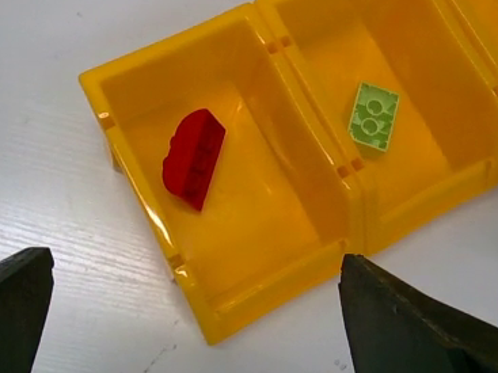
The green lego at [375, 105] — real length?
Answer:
around 45mm
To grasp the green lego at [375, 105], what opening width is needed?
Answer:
I'd say 31mm.
